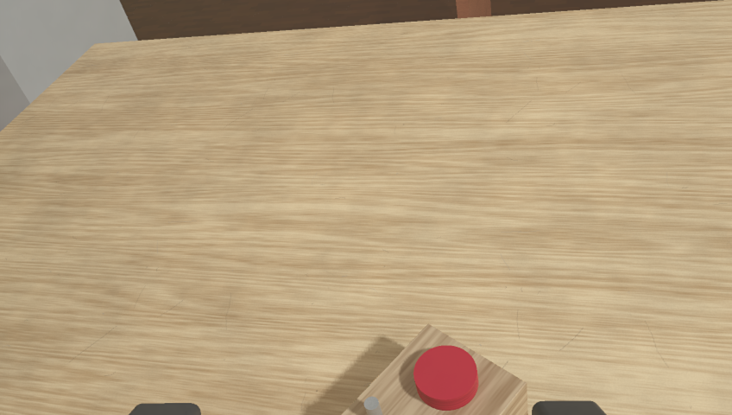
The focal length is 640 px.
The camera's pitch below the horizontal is 40 degrees.
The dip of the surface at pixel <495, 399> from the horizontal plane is 0 degrees.
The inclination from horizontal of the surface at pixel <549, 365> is 0 degrees.
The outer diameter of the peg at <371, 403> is 0.008 m.
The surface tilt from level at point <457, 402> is 89 degrees.
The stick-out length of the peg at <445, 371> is 0.010 m.
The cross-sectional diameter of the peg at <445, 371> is 0.034 m.
